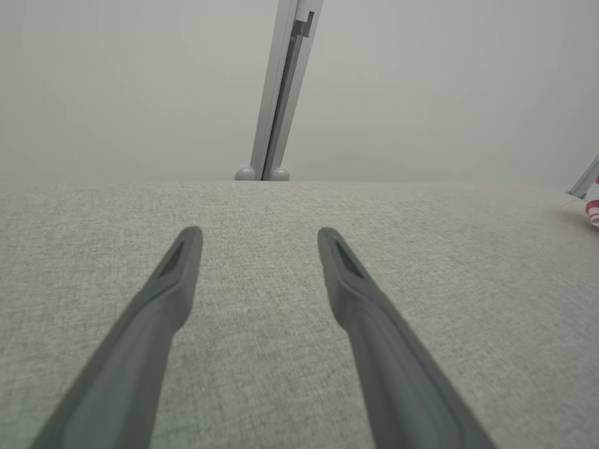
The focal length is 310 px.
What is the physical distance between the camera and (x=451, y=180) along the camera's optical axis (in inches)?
32.43

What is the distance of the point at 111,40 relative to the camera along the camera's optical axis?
0.38 meters

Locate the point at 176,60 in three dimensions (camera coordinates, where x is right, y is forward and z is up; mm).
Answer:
(-180, 421, 242)

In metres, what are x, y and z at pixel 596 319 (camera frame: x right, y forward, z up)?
(0.183, 0.198, -0.059)

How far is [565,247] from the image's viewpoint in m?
0.28

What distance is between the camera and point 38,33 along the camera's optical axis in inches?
13.30

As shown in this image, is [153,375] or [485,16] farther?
[485,16]

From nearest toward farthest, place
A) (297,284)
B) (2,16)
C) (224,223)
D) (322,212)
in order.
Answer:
1. (297,284)
2. (224,223)
3. (322,212)
4. (2,16)

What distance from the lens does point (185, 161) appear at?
1.693 ft

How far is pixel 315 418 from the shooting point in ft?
0.35

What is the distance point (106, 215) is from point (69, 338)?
0.10 metres

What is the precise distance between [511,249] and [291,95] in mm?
413

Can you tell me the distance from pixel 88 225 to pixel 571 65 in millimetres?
1029

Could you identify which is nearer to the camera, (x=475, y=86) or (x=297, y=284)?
(x=297, y=284)

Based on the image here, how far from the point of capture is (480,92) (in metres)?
0.69

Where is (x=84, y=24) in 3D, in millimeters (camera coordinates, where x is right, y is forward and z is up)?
(-278, 353, 261)

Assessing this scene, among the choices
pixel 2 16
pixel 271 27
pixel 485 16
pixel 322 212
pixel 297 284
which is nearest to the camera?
pixel 297 284

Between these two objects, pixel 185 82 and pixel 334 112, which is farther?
pixel 334 112

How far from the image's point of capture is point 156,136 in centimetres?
47.2

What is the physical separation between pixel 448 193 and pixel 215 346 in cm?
30.6

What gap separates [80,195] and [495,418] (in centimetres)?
26.1

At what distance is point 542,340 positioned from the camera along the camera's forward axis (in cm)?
16.9

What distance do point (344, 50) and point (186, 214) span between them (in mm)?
456
